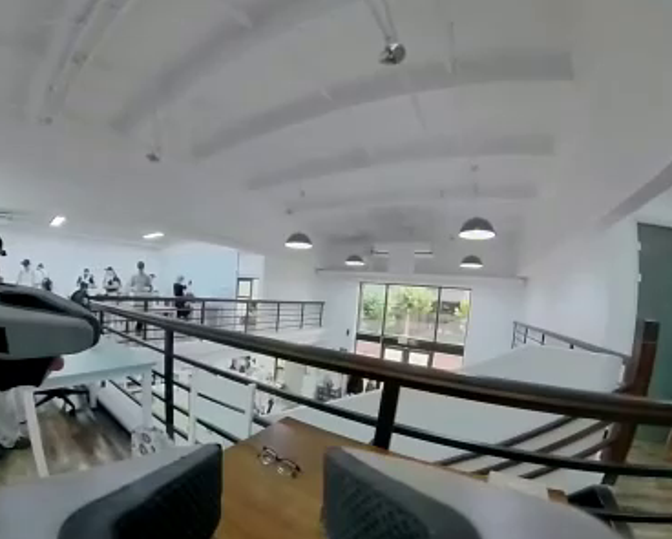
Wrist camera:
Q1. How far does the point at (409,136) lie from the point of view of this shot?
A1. Approximately 4.24 m.

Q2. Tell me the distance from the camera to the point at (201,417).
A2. About 1.08 m from the camera.

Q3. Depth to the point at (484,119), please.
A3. 3.62 m or so.

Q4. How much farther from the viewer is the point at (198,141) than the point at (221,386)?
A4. The point at (198,141) sits 3.11 m further back.

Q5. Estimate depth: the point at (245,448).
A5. It's about 0.74 m away.

